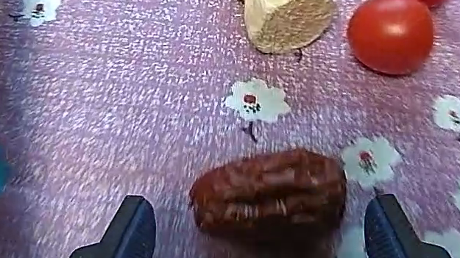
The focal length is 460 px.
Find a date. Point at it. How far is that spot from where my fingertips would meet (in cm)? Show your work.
Where the fingertips would meet: at (258, 206), depth ~ 13.1 cm
Date: at (269, 205), depth ~ 11.9 cm
Ahead = object depth - fingertip depth = 11.9 - 13.1 = -1.2 cm
Right of the fingertips ~ 0.3 cm
Down from the fingertips ~ -0.3 cm
Distance = sqrt(ahead**2 + right**2 + down**2) = sqrt((-1.2)**2 + 0.3**2 + (-0.3)**2) = 1.3 cm
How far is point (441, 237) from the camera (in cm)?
13.7
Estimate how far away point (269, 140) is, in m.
0.149
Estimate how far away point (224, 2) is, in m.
0.178
